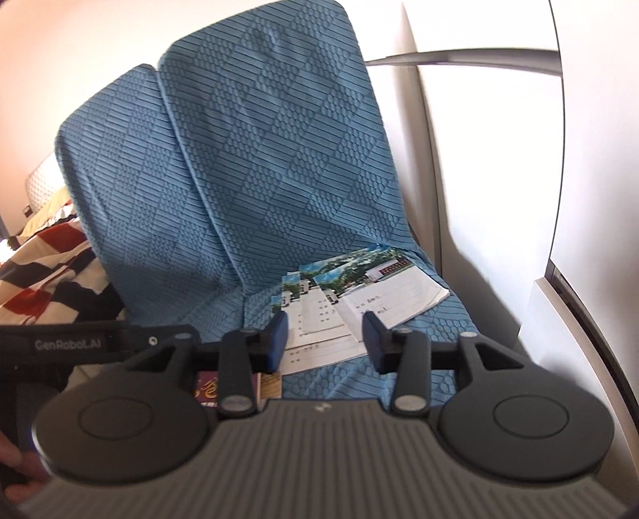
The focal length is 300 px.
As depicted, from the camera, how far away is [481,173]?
1.207 feet

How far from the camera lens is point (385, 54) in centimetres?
48.0

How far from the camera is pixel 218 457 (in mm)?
41

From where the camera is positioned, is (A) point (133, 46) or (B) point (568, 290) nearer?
(B) point (568, 290)

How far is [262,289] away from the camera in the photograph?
56.9 cm

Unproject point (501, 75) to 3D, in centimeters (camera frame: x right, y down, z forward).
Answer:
(19.0, -18.9, 23.7)

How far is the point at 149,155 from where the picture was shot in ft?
1.548

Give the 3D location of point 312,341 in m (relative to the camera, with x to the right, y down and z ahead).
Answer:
(-0.018, 0.132, 0.425)

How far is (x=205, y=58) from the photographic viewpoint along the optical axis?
38.5 centimetres

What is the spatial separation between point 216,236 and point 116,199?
247 millimetres

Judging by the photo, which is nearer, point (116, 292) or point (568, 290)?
point (568, 290)

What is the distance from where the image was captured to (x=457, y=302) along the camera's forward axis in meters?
0.393

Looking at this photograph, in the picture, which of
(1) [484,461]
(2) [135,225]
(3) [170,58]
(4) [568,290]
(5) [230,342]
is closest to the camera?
(1) [484,461]

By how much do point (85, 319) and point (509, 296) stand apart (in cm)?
83.5

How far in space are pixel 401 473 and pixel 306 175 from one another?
471mm

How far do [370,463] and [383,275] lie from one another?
0.459 m

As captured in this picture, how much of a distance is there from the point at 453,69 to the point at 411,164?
233 mm

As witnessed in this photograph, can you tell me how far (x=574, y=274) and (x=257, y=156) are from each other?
0.466 m

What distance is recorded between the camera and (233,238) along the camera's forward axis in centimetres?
51.6

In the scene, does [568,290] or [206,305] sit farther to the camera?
[206,305]

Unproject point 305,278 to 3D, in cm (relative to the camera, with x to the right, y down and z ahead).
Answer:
(-3.6, 5.0, 55.5)

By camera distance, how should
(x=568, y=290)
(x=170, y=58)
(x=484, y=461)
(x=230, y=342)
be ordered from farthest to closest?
(x=170, y=58) > (x=568, y=290) > (x=230, y=342) > (x=484, y=461)

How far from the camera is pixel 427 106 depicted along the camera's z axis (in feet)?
1.485
